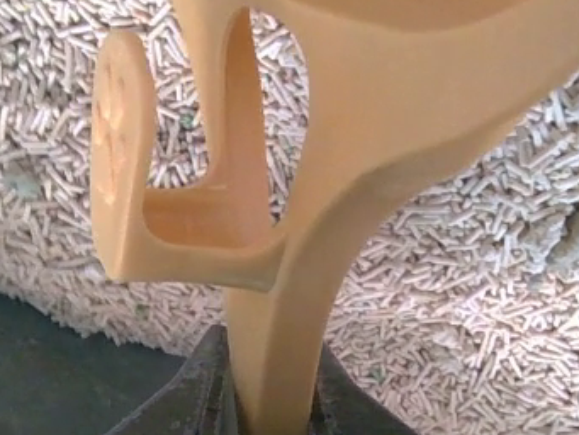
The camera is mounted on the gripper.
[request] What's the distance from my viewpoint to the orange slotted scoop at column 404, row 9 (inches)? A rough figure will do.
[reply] 3 inches
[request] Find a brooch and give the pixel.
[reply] No brooch in this image
